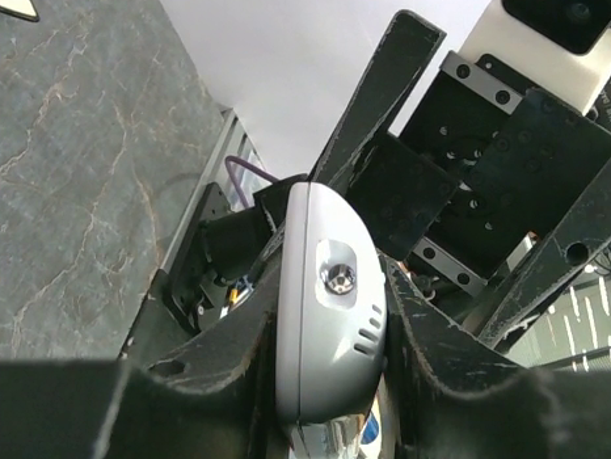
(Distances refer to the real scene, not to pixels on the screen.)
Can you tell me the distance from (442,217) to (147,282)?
0.271m

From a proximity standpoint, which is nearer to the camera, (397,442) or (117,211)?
(397,442)

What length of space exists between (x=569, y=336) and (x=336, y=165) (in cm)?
441.2

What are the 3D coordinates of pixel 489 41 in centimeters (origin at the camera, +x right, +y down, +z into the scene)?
(7.7, -7.9, 20.6)

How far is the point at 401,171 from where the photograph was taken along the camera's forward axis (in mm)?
217

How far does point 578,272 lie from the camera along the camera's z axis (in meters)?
0.181

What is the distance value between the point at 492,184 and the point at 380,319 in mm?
141

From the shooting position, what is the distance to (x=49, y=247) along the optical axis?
0.331 meters

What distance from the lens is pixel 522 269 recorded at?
0.184 metres

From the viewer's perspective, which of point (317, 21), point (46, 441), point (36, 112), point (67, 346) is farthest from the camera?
point (317, 21)

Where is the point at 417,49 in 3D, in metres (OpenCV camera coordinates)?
(0.044, -0.071, 0.196)

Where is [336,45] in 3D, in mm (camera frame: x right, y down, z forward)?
(42, -253, 693)

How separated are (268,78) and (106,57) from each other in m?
0.285

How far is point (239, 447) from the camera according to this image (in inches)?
2.59

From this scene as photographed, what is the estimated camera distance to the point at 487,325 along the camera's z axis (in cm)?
17.6

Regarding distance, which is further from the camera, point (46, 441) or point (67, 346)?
point (67, 346)

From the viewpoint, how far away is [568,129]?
7.57 inches

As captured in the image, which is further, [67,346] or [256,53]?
[256,53]

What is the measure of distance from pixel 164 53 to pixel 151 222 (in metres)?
0.243

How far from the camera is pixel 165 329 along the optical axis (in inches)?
16.55

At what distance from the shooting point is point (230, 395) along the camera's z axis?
0.201 ft

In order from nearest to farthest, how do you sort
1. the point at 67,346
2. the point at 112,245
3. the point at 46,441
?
the point at 46,441, the point at 67,346, the point at 112,245

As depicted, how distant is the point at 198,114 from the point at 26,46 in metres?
0.270
